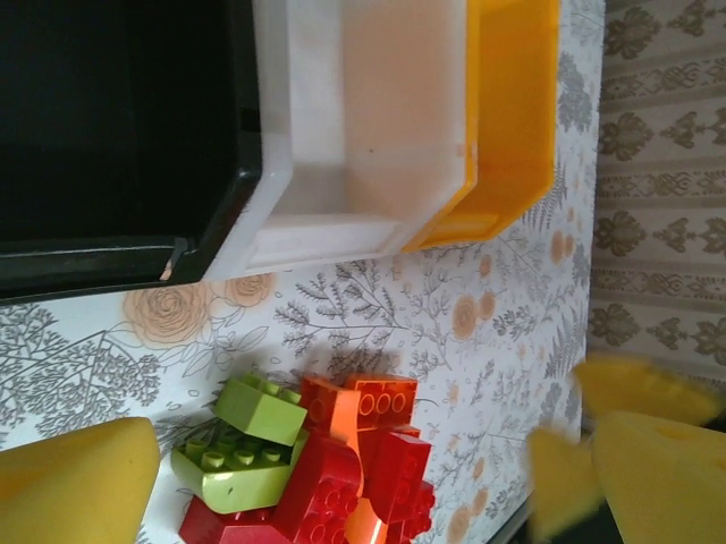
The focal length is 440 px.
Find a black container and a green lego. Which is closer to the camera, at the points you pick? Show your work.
Black container: at (132, 141), depth ≈ 18.0 cm
Green lego: at (263, 408), depth ≈ 20.6 cm
Compare the depths: 18.0 < 20.6
Closer: black container
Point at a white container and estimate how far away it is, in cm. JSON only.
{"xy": [366, 133], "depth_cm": 25.6}
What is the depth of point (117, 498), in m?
0.08
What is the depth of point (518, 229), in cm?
45.7
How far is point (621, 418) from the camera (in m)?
0.09
